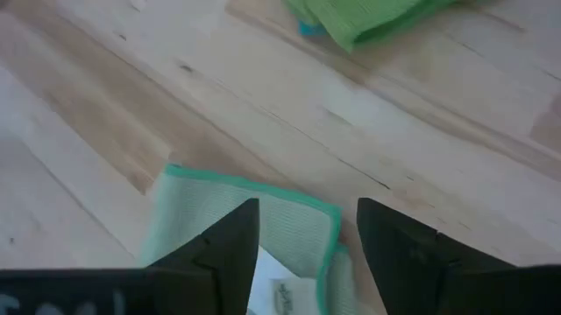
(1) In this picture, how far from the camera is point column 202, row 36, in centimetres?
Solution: 22.0cm
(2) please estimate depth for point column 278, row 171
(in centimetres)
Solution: 19.4cm
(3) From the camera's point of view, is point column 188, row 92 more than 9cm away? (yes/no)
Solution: yes
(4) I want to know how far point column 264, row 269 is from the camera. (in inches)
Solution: 7.0in
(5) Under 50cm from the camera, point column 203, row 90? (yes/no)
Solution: yes
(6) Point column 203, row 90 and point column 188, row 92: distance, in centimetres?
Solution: 1.3cm
